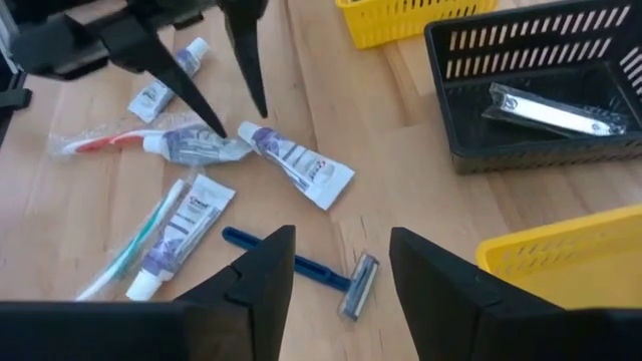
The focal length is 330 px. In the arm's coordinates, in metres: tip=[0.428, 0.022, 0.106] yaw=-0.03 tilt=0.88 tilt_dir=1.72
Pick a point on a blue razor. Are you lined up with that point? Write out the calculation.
Blue razor: at (301, 269)
Where the gripper would land, going straight down: (373, 297)
Error right in the image ≈ -0.046 m
Error up in the image ≈ 0.018 m
Image right, in the arm's axes = (cos(yaw), sin(yaw)) = (cos(-0.03), sin(-0.03)) = (1.000, -0.030)
Image up, in the arm's axes = (-sin(yaw), cos(yaw)) = (0.030, 1.000)
Move = error right · image right + error up · image up = -0.046 · (1.000, -0.030) + 0.018 · (0.030, 1.000) = (-0.045, 0.019) m
New position = tip + move = (0.428, 0.022) + (-0.045, 0.019) = (0.383, 0.041) m
Length of the move = √((-0.045)² + 0.019²) = 0.049 m
Lined up (within 0.02 m)? 0.049 ≥ 0.02, so no
